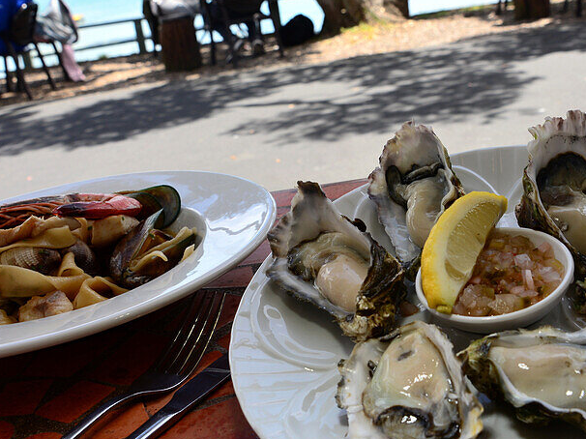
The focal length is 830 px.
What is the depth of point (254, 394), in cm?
31.9
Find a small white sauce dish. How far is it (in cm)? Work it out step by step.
Location: (511, 316)
Opposite edges: (436, 323), (574, 263)
Apparent size = √((574 - 436)² + (323 - 263)²) = 150 px
Real size ≈ 6.1 cm
Depth = focal length · real size / apparent size = 830 · 6.1 / 150 = 33.8 cm
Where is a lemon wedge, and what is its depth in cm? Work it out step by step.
Location: (456, 246)
Opposite edges: (427, 303), (484, 192)
Apparent size = √((484 - 427)² + (303 - 192)²) = 125 px
Real size ≈ 5.3 cm
Depth = focal length · real size / apparent size = 830 · 5.3 / 125 = 35.2 cm
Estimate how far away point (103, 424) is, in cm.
35.1
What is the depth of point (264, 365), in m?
0.336
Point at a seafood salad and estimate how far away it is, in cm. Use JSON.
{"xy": [48, 255], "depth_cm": 42.5}
